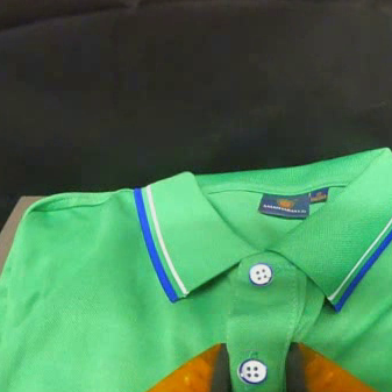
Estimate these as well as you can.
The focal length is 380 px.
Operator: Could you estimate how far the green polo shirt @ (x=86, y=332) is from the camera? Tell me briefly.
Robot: Roughly 15.0 centimetres from the viewpoint.
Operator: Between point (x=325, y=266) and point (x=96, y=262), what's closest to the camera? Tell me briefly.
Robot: Point (x=325, y=266), I think.
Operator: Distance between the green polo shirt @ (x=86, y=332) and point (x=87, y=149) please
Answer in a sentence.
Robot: My estimate is 54.2 centimetres.
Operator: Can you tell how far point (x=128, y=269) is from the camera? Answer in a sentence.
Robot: Point (x=128, y=269) sits about 18.0 centimetres away.
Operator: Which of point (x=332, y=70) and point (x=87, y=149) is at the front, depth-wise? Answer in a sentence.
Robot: It looks like point (x=332, y=70) is nearer.
